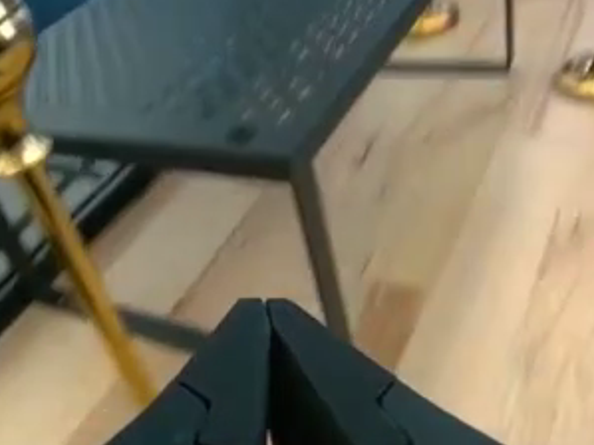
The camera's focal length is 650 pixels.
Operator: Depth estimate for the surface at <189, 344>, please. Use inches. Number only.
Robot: 13.9
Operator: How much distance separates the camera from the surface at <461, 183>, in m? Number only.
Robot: 0.423
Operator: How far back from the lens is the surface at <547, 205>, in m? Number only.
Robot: 0.391
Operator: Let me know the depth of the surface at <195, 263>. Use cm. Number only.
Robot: 40.9
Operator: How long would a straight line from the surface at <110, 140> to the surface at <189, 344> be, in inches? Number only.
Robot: 5.8
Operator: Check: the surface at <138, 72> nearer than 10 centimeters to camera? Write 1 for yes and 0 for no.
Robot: 0
